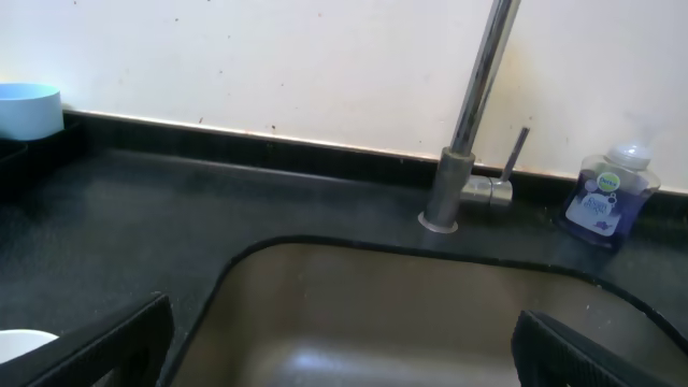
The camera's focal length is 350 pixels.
Projected onto the approach axis, the distance from the fingertips to the soap bottle at 617,183 comes to 25.9 cm.
The steel sink basin at 330,316 lies roughly 19.3 cm from the fingertips.
Only counting the approach direction, the faucet at 459,186 is forward of the fingertip plane by 24.0 cm.
Compared with the jaws, the faucet at 459,186 is off to the right.
Compared with the jaws, the soap bottle at 617,183 is off to the right.
